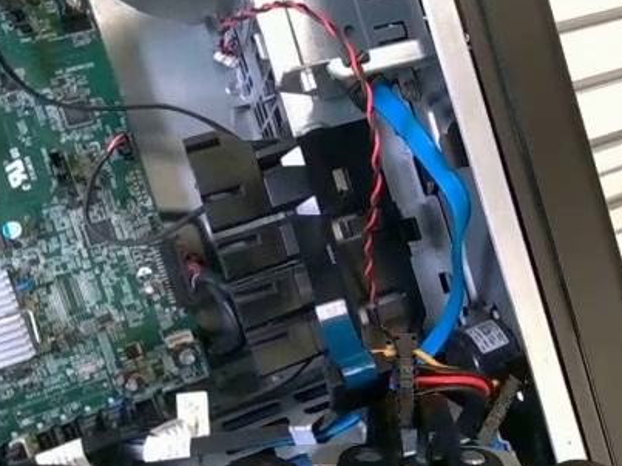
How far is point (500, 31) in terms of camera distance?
7.37 inches

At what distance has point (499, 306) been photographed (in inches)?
8.78

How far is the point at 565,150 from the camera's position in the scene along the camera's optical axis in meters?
0.190

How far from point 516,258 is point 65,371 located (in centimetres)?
22.8

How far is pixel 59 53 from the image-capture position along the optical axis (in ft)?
1.017

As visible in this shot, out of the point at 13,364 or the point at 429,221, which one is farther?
the point at 13,364

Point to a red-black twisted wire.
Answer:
[375,192]

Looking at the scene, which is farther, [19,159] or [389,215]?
[19,159]

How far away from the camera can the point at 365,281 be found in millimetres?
242

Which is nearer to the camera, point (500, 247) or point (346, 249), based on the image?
point (500, 247)

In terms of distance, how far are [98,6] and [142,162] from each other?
85 millimetres

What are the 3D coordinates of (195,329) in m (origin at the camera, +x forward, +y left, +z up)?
(0.319, 0.059, -0.050)

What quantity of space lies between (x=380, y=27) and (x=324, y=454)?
0.570 ft

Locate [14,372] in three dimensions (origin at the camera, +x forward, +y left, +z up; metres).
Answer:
(0.301, 0.142, -0.067)

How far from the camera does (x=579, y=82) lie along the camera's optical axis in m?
0.395

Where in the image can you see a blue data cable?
(457, 207)

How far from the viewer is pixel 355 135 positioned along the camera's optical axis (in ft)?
0.816

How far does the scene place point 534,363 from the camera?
18.7 cm

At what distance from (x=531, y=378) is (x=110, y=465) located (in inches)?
7.15
